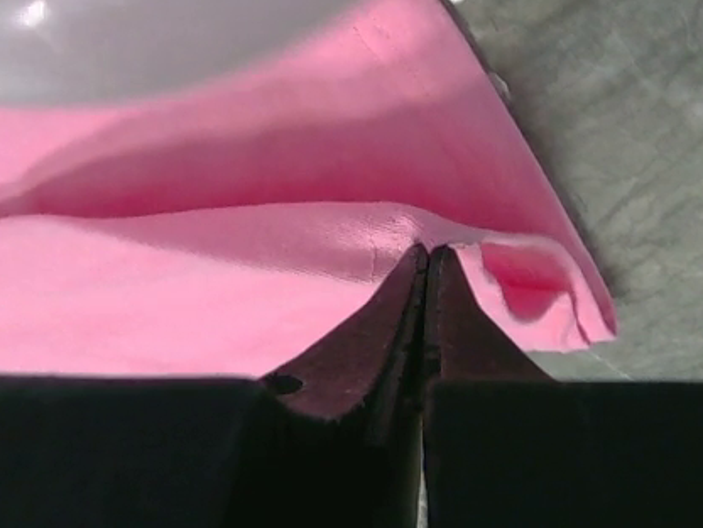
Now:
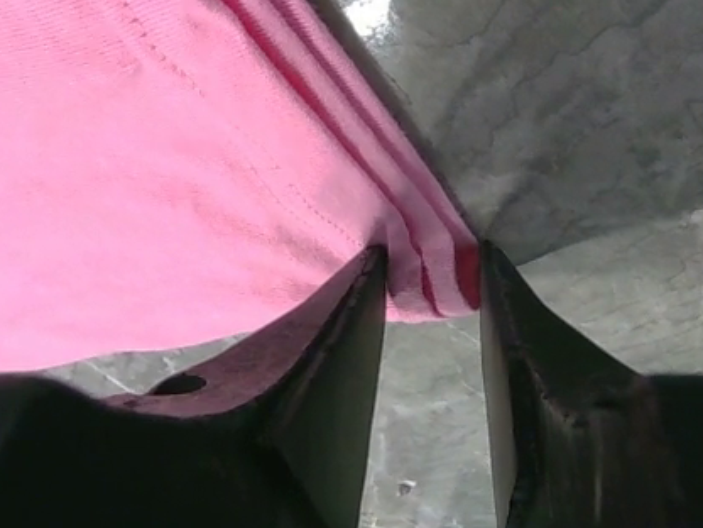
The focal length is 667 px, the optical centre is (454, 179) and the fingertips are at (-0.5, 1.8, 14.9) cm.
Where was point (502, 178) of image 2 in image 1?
[635, 250]
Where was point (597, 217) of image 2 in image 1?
[691, 272]
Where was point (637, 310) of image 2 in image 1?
out of view
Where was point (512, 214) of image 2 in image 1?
[637, 271]
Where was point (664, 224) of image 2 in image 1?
out of view
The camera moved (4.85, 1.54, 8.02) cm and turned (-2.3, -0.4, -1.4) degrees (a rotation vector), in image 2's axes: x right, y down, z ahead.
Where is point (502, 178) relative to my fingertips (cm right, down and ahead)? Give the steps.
In image 1: (635, 250)
Lens distortion: small
Corrected for the turn = (635, 250) rotated by (2.3, 0.4, 1.4) degrees = (638, 228)
Parallax in x = 638 - 502 = 136 px
Pixels from centre = 638 - 454 = 184 px
Depth = (focal length * move right - pixels from centre * move ahead) / parallax = (667 * 4.85 - 184 * 8.02) / 136 = (3234.95 - 1475.68) / 136 = 1759.27 / 136 = 12.9 cm
Right of the camera = (x - centre x) * depth / focal length = (502 - 454) * 12.9 / 667 = 0.9 cm
Down from the camera = (y - centre y) * depth / focal length = (178 - 179) * 12.9 / 667 = 0.0 cm
From the fingertips = (right, down, depth) - fingertips = (0.9, 0.0, 12.9) - (-0.5, 1.8, 14.9) = (1.4, -1.8, -2.0) cm
Between the fingers? no
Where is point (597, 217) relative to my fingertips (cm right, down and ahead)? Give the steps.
In image 1: (691, 272)
Lens distortion: small
Corrected for the turn = (691, 272) rotated by (2.3, 0.4, 1.4) degrees = (693, 251)
Parallax in x = 693 - 597 = 96 px
Pixels from centre = 693 - 454 = 239 px
Depth = (focal length * move right - pixels from centre * move ahead) / parallax = (667 * 4.85 - 239 * 8.02) / 96 = (3234.95 - 1916.78) / 96 = 1318.17 / 96 = 13.7 cm
Right of the camera = (x - centre x) * depth / focal length = (597 - 454) * 13.7 / 667 = 2.9 cm
Down from the camera = (y - centre y) * depth / focal length = (217 - 179) * 13.7 / 667 = 0.8 cm
From the fingertips = (right, down, depth) - fingertips = (2.9, 0.8, 13.7) - (-0.5, 1.8, 14.9) = (3.4, -1.0, -1.2) cm
Between the fingers? maybe
